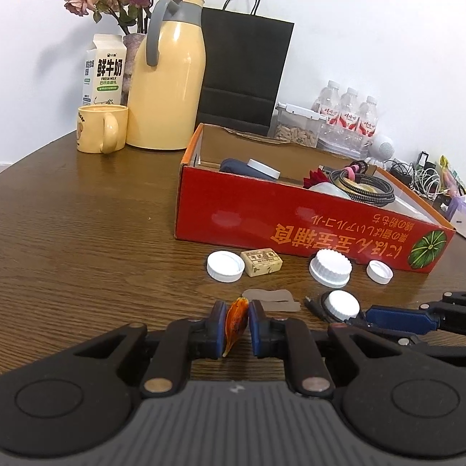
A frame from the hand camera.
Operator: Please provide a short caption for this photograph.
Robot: Robot gripper at a cluttered wooden table
Operator: how far is the yellow jug at (167, 83) from the small cap at (379, 272) in real life
[cm]
Robot: 43.3 cm.
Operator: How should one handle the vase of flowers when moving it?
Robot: Keep it upright and grip it gently.
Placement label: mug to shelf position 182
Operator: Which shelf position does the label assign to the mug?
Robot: Position 182
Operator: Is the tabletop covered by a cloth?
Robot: No, the tabletop is bare.
Operator: Does the white cap at (224, 265) measure wider than 6 cm across?
Robot: No.
